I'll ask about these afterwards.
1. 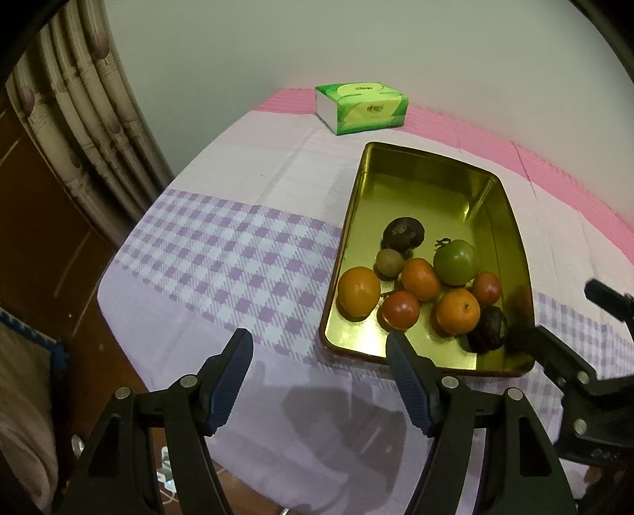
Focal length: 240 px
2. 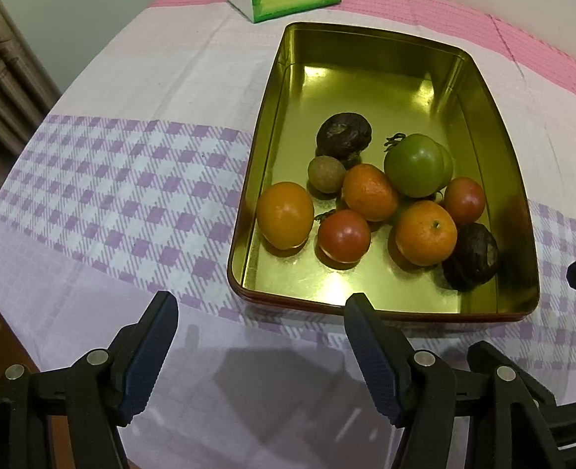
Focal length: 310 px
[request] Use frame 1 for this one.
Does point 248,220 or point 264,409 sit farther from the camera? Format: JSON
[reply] {"answer": "point 248,220"}
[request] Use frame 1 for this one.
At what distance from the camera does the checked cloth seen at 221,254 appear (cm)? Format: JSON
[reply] {"answer_cm": 23.9}
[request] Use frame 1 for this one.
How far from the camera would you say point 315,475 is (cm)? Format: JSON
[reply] {"answer_cm": 13.6}
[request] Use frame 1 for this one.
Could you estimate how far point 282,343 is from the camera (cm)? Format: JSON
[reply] {"answer_cm": 19.2}
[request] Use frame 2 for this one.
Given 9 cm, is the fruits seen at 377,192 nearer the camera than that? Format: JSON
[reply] {"answer": false}
